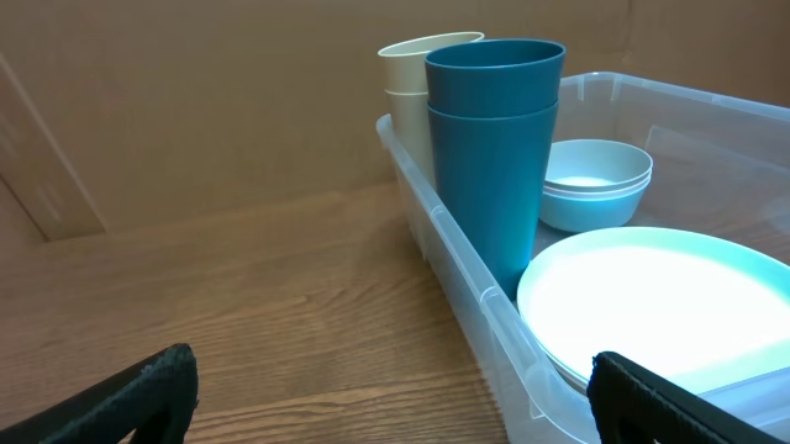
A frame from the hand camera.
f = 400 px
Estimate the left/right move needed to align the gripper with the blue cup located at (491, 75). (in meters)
0.054 right
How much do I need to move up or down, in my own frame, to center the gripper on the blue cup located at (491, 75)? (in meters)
0.047 up
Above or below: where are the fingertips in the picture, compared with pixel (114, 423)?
above
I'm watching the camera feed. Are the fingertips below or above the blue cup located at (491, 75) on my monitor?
below
